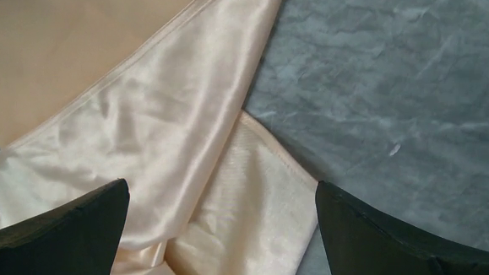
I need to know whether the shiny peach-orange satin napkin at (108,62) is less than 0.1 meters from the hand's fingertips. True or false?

False

